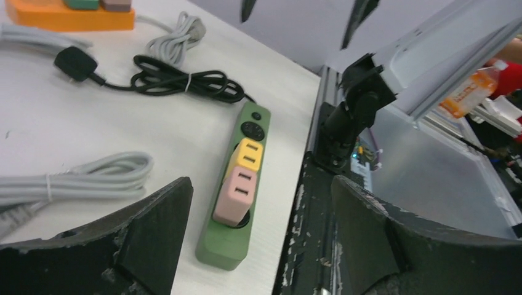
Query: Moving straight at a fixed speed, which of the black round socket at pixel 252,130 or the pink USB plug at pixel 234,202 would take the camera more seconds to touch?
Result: the black round socket
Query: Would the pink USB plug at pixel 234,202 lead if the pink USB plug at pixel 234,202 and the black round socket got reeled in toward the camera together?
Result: yes
